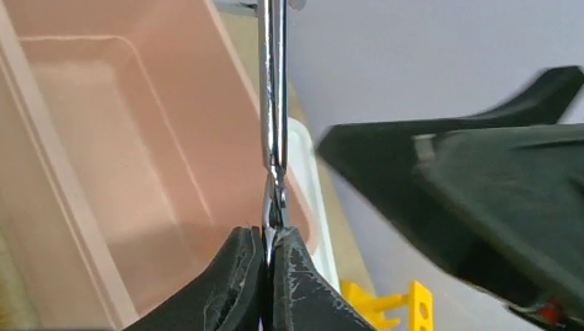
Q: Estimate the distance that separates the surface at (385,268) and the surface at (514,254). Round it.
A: About 67 centimeters.
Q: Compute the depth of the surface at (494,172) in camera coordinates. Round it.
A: Roughly 11 centimeters.
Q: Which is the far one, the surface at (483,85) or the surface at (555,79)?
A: The surface at (483,85), by depth.
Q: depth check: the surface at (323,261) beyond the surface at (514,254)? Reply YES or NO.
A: YES
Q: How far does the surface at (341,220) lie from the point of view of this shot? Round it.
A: It's about 77 centimeters away.
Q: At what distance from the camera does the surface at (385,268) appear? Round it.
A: About 77 centimeters from the camera.
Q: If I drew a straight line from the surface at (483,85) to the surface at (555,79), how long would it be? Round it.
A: It's about 47 centimeters.
